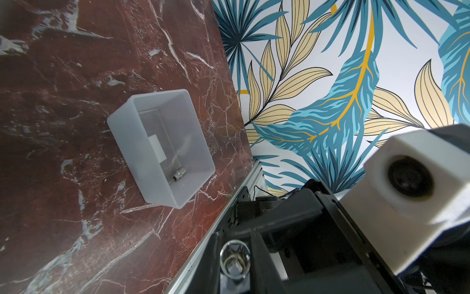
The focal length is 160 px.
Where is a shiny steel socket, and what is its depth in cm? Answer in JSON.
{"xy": [234, 257], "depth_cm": 7.3}
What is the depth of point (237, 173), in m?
0.54
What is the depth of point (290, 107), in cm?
64.4
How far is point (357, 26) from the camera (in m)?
0.51
